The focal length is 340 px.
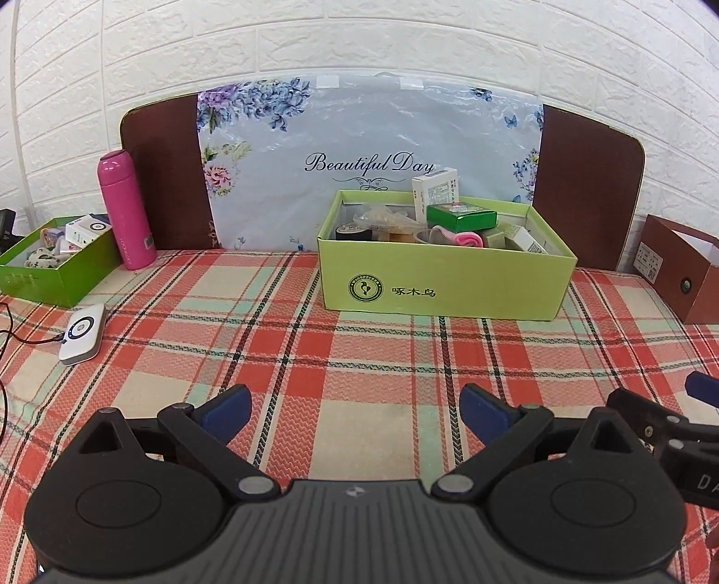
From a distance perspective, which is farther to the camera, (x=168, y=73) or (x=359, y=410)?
(x=168, y=73)

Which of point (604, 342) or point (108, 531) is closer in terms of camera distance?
point (108, 531)

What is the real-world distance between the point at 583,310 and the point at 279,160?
1.517 ft

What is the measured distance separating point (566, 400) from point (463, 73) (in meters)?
0.420

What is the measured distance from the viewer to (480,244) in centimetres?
34.0

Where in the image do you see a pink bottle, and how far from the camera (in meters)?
(125, 210), 0.426 meters

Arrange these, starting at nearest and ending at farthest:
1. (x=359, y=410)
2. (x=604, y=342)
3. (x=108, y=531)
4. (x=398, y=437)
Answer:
(x=108, y=531)
(x=398, y=437)
(x=359, y=410)
(x=604, y=342)

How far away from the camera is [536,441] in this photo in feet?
0.244

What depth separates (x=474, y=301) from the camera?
35.4 cm

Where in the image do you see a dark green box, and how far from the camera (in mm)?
(462, 217), 350 mm

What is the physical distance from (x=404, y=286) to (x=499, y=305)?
0.112 meters

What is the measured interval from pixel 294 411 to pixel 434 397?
121 mm

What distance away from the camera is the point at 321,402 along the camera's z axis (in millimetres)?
278

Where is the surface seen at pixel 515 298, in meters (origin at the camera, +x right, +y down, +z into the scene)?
(0.173, 0.006, 0.347)

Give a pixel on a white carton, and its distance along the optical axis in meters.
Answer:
(435,192), 0.400 meters

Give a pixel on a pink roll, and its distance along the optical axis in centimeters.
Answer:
(469, 239), 33.7 centimeters

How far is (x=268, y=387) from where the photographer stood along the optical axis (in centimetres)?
29.0

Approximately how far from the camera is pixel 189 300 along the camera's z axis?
0.391 meters

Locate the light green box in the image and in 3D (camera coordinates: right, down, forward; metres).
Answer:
[444, 288], at (0.089, -0.004, 0.348)

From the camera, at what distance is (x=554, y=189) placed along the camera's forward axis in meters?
0.428

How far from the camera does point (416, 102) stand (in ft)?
1.261

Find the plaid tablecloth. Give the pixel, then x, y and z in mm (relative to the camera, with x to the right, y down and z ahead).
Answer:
(278, 342), at (-83, 51, 336)

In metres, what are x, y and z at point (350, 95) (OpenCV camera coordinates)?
(-0.010, -0.255, 0.386)
